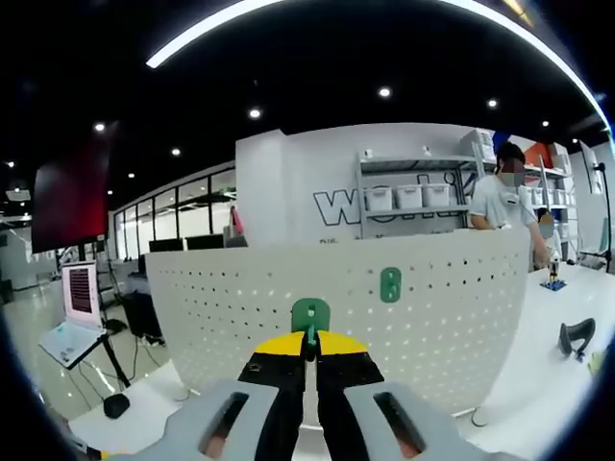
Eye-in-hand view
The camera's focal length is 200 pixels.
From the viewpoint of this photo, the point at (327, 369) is 0.2 ft away.
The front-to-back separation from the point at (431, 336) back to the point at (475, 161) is 4.9 ft.
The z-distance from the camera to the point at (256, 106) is 8.0 ft.
